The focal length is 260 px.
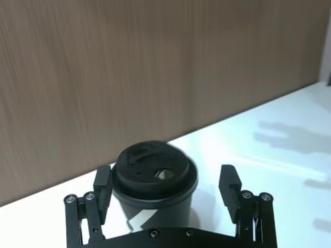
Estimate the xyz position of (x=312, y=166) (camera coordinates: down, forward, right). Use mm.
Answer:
(77, 482, 265)

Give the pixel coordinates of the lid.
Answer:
(144, 167)

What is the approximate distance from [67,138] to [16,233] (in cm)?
14.6

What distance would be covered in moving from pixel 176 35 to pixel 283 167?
0.996 feet

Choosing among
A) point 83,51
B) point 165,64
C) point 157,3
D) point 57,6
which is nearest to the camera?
point 57,6

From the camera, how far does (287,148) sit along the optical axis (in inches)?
21.22

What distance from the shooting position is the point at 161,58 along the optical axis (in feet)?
1.520

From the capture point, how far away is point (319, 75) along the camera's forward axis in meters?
0.838

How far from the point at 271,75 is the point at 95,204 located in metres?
0.643

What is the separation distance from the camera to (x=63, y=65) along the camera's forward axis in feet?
1.198

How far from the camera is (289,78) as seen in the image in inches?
29.72

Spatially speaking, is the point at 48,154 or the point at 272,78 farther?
the point at 272,78

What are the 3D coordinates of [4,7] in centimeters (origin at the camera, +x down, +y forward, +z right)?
(-13.8, 30.1, -19.2)

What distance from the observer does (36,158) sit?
386 mm

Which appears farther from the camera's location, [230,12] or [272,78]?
[272,78]

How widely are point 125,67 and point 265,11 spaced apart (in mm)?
370

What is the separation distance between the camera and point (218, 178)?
17.52 inches

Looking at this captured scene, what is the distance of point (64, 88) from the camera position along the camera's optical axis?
0.376 metres
